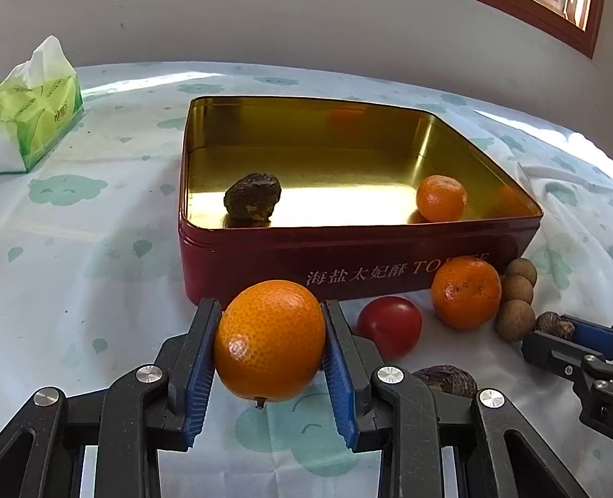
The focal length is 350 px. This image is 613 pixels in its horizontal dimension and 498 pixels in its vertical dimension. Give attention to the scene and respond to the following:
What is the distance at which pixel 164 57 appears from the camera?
1.936 feet

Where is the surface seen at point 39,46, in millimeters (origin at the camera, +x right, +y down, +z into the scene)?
(-245, -185, 210)

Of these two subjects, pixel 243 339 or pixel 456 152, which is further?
pixel 456 152

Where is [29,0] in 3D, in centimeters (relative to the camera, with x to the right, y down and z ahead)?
(-59.1, -53.3, 42.1)

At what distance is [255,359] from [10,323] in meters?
0.14

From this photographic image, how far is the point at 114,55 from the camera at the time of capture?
562mm

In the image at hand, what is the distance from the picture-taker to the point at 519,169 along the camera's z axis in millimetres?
333

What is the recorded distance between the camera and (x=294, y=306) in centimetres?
10.2

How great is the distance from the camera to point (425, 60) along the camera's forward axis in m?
0.65

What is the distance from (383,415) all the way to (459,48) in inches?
31.75

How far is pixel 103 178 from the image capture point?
23.5 centimetres

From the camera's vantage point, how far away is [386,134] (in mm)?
325

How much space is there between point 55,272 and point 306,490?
0.17 meters

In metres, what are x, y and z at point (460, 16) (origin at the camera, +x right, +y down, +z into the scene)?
(0.355, -0.492, 0.580)

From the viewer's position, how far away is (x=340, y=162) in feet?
1.00

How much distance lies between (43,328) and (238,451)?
11.3 cm

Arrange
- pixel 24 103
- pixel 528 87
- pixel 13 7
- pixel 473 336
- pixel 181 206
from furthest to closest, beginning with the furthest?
pixel 528 87 → pixel 13 7 → pixel 24 103 → pixel 473 336 → pixel 181 206

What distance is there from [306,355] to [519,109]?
3.075 feet

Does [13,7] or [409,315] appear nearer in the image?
[409,315]

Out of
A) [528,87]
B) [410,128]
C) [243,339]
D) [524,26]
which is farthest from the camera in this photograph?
[528,87]

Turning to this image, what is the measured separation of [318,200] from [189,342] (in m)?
0.18

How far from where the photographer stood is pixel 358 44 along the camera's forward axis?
61.9cm

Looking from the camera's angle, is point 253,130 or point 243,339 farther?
point 253,130
